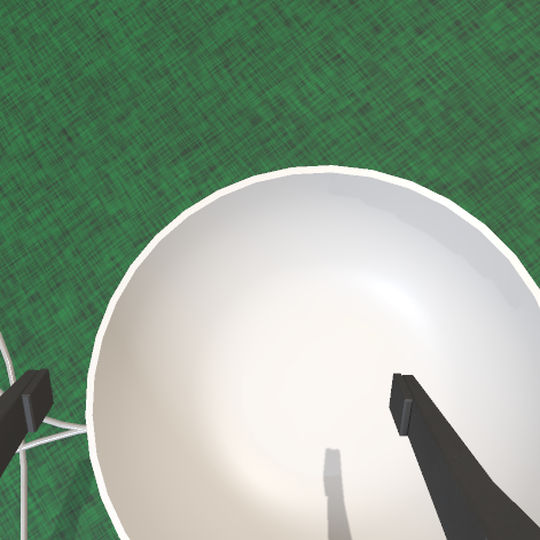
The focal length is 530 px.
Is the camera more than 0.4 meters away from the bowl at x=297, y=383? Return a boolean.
False
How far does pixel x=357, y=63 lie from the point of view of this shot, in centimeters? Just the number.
27.6
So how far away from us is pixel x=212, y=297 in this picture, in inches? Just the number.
9.8
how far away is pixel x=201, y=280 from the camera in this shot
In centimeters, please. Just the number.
24.2
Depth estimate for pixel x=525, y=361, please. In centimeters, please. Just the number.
20.4
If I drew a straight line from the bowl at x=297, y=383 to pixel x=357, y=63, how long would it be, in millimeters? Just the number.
165
